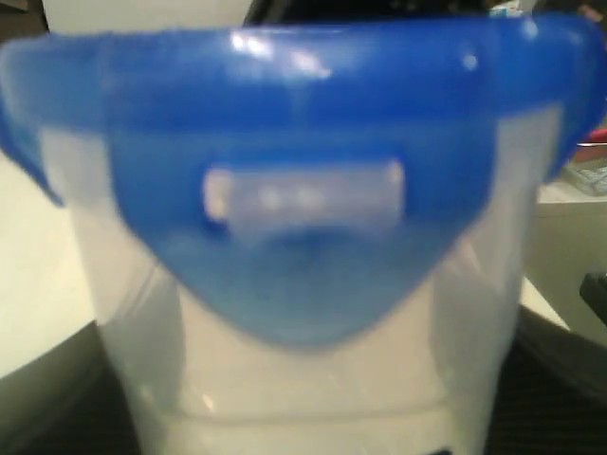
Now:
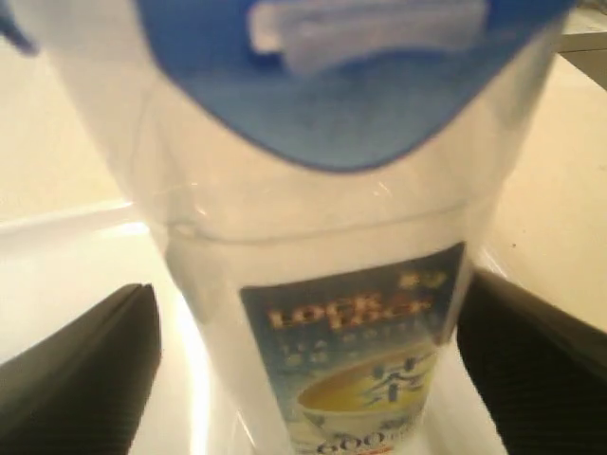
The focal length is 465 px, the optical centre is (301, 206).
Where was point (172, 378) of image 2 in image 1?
out of view
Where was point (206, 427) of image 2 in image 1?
out of view
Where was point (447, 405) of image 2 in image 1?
out of view
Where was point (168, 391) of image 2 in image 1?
out of view
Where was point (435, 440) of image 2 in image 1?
out of view
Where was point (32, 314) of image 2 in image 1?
out of view
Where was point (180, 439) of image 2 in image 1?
out of view
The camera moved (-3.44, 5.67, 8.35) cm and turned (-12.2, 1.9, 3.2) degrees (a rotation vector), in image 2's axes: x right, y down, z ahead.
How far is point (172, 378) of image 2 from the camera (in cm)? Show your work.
In image 1: out of view, so can't triangulate
Estimated depth ≈ 17.5 cm
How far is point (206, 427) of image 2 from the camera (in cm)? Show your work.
In image 1: out of view, so can't triangulate
Estimated depth ≈ 16.3 cm
